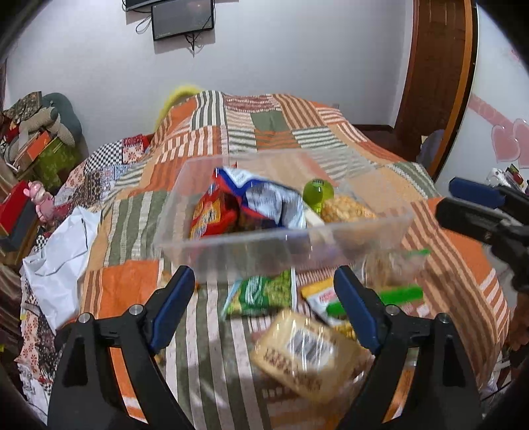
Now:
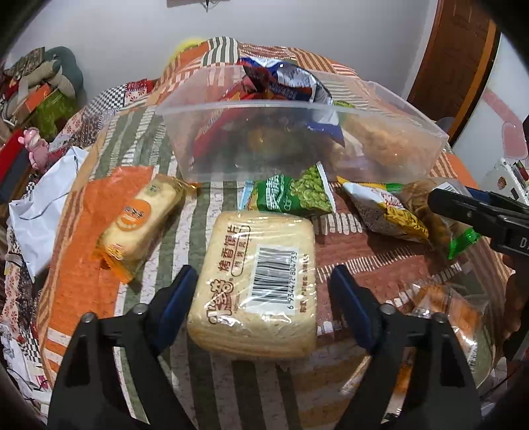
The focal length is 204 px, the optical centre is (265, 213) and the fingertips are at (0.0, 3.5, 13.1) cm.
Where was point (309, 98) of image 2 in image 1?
[276, 218]
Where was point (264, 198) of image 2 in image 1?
[244, 295]
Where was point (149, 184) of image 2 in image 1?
[157, 281]
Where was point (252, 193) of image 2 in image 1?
[237, 291]
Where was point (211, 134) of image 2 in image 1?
[199, 251]
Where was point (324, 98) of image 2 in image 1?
[292, 206]
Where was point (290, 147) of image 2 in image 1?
[267, 251]
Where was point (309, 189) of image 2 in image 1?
[277, 291]
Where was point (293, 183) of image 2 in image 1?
[266, 285]
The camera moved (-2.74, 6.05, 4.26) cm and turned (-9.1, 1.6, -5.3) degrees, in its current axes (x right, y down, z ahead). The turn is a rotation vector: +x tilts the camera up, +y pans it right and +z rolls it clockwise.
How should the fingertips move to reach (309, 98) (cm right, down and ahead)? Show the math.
In image 1: (276, 218)
Lens distortion: too large to triangulate
Estimated depth: about 13.4 cm
Right of the camera: about 3.4 cm
Down from the camera: about -8.7 cm
Offset = (right, down, depth) - fingertips = (3.4, -8.7, 13.4) - (0.0, 3.5, 13.1) = (3.4, -12.2, 0.3) cm
Between the fingers? no
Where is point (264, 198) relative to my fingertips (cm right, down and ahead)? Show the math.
In image 1: (244, 295)
Lens distortion: too large to triangulate
Estimated depth: about 13.6 cm
Right of the camera = (x - centre x) * depth / focal length = (264 - 265) * 13.6 / 204 = -0.1 cm
Down from the camera = (y - centre y) * depth / focal length = (198 - 213) * 13.6 / 204 = -1.0 cm
Offset = (right, down, depth) - fingertips = (-0.1, -1.0, 13.6) - (0.0, 3.5, 13.1) = (-0.1, -4.5, 0.5) cm
Between the fingers? no
